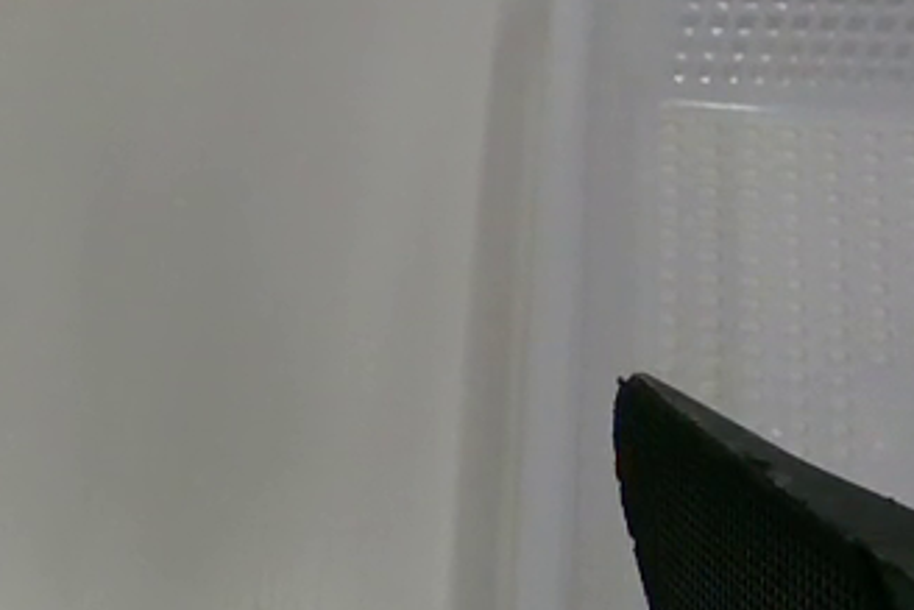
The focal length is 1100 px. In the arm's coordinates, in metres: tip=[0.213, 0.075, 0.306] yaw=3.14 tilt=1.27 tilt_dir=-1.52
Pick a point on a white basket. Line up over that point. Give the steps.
White basket: pixel (870, 182)
Where the gripper would land: (411, 583)
Error right in the picture ~ 0.197 m
Error up in the picture ~ 0.155 m
Picture right, in the arm's axes = (cos(yaw), sin(yaw)) = (cos(3.14), sin(3.14)) = (-1.000, 0.002)
Picture up, in the arm's axes = (-sin(yaw), cos(yaw)) = (-0.002, -1.000)
Move = error right * picture right + error up * picture up = 0.197 * (-1.000, 0.002) + 0.155 * (-0.002, -1.000) = (-0.197, -0.155) m
New position = tip + move = (0.213, 0.075) + (-0.197, -0.155) = (0.016, -0.080) m
Distance to move = sqrt((-0.197)**2 + (-0.155)**2) = 0.251 m
Already lined up (within 0.02 m)? 0.251 >= 0.02, so no
